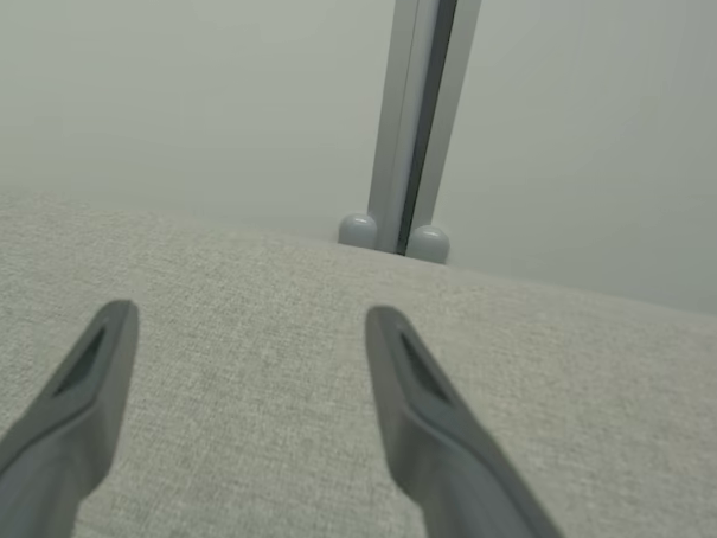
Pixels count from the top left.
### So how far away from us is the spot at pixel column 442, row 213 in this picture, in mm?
about 580 millimetres

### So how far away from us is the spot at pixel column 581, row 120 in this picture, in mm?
about 513 millimetres

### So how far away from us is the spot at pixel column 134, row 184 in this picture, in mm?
about 632 millimetres

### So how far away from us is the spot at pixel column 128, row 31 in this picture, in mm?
about 542 millimetres

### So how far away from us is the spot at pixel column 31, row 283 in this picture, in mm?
about 231 millimetres

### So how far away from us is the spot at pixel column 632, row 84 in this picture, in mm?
about 492 millimetres

